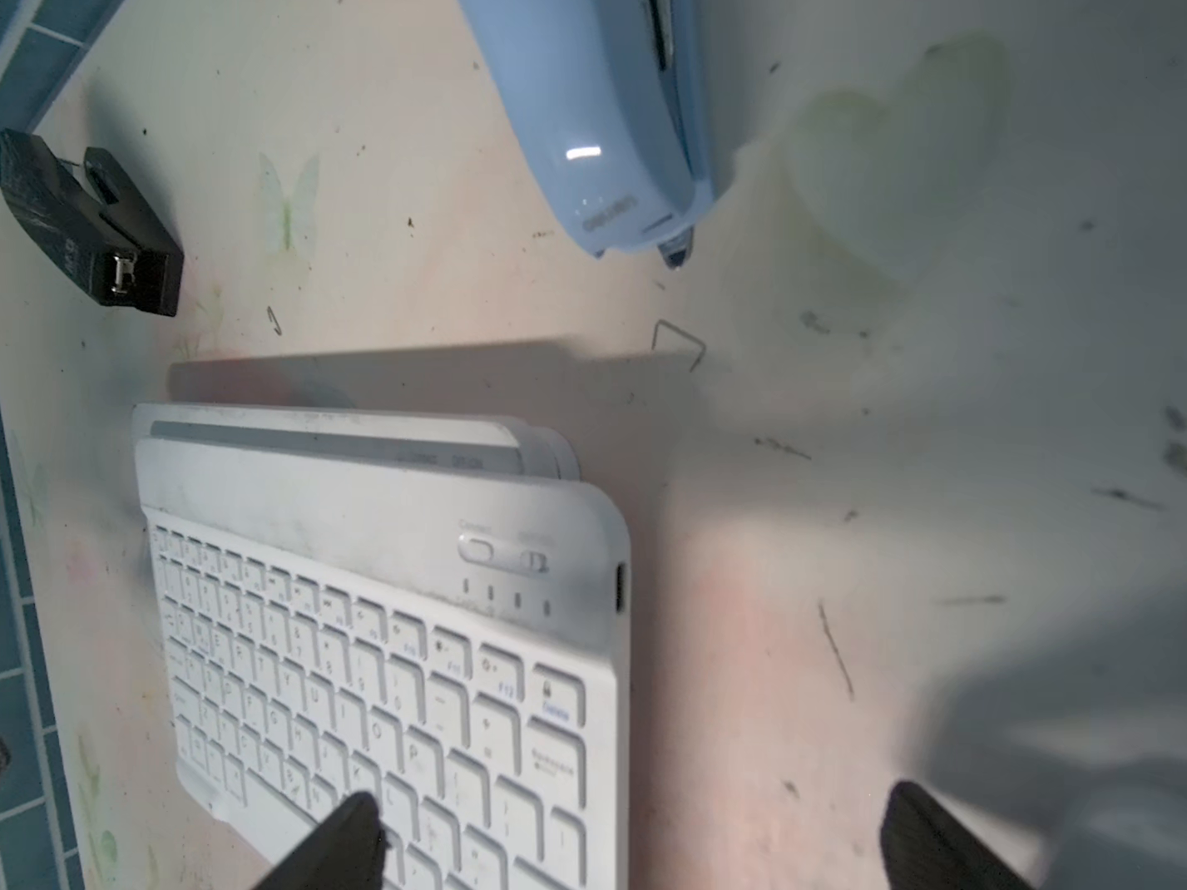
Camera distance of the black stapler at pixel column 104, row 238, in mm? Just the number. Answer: 236
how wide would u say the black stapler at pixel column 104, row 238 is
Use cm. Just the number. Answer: 4.9
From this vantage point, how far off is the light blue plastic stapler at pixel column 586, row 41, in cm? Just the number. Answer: 8.6
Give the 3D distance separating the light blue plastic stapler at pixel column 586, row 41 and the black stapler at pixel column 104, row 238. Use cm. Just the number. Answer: 26.2
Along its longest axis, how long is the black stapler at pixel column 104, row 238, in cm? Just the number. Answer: 10.1
